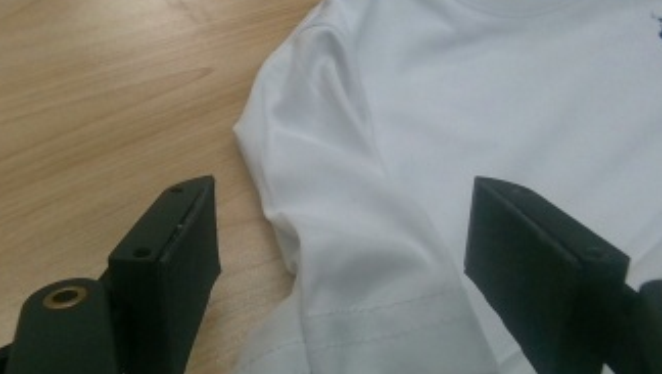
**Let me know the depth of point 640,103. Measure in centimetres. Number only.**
19.3

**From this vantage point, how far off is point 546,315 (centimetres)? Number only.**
7.5

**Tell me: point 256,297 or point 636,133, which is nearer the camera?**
point 256,297

